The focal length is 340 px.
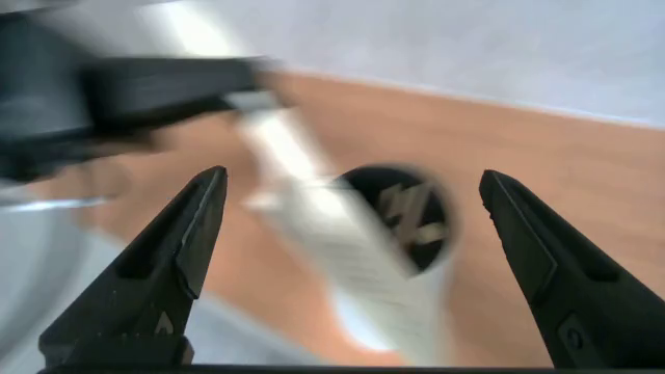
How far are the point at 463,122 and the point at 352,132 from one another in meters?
0.24

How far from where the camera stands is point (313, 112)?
85.7cm

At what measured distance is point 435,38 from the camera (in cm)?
66.1

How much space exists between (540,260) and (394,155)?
62.8 cm

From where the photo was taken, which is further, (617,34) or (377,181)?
(617,34)

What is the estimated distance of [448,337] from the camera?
452mm

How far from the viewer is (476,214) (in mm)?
571

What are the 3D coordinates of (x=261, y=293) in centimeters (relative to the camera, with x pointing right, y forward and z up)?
(-11.1, 54.5, -17.0)

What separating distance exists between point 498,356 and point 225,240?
0.47m

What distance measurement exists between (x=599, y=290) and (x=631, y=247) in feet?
1.86

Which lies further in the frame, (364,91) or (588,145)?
(364,91)

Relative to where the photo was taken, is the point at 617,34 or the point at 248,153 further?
the point at 248,153

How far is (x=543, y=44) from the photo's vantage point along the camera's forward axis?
1.892 ft

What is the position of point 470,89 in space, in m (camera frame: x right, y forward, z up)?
(0.292, 0.705, 0.205)

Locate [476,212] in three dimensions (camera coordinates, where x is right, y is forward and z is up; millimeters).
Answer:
(248, 574, -42)

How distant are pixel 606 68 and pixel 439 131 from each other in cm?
29.4

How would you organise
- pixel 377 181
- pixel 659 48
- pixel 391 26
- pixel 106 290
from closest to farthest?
1. pixel 106 290
2. pixel 377 181
3. pixel 659 48
4. pixel 391 26

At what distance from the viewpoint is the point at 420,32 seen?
2.189 ft

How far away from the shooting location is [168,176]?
2.620 ft

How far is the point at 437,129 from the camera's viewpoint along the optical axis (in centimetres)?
73.3

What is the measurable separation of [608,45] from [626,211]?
0.27m

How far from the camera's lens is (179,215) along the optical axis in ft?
0.31

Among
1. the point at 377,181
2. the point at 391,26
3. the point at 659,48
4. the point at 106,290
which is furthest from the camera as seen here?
the point at 391,26
